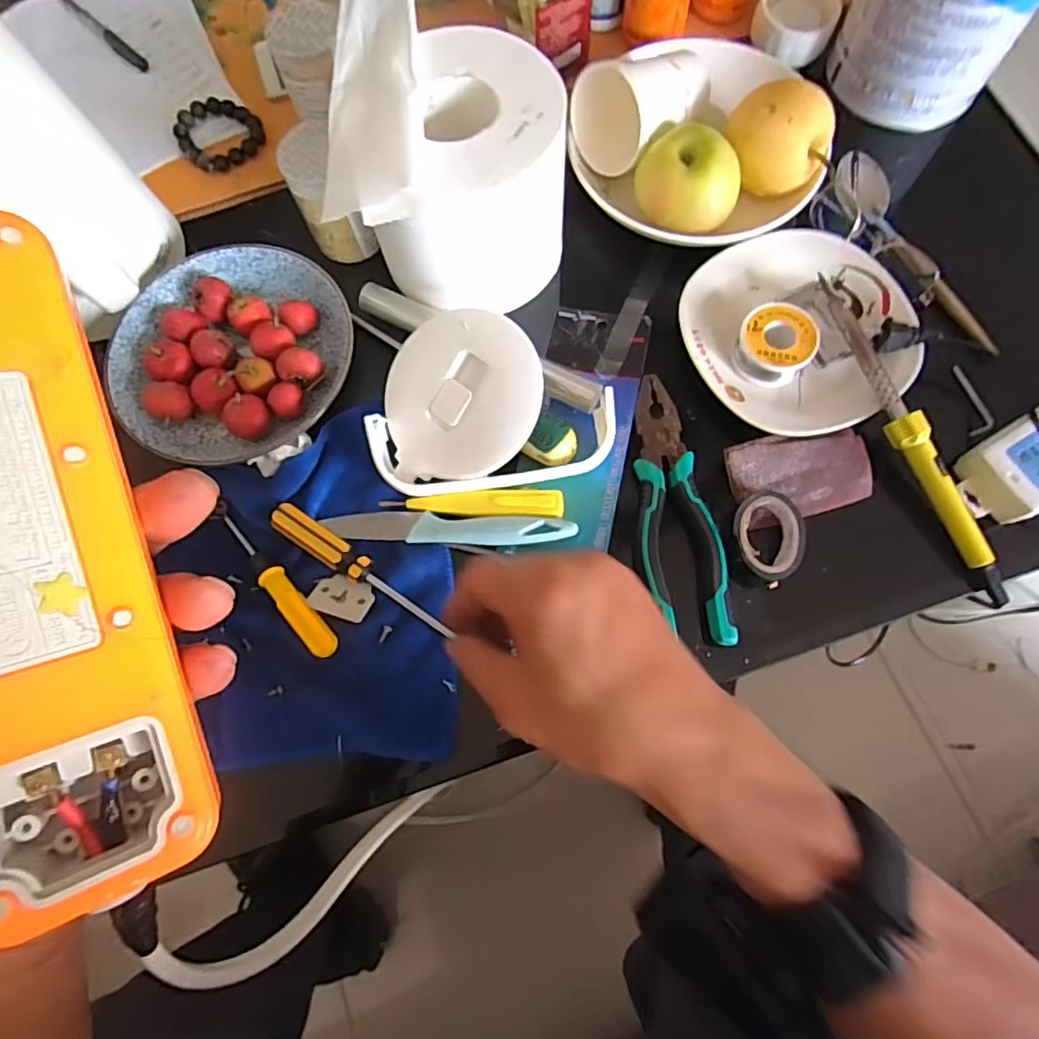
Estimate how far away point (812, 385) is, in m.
0.428
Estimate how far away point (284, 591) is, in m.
0.401
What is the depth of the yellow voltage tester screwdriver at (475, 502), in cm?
42.7
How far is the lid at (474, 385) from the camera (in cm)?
41.7
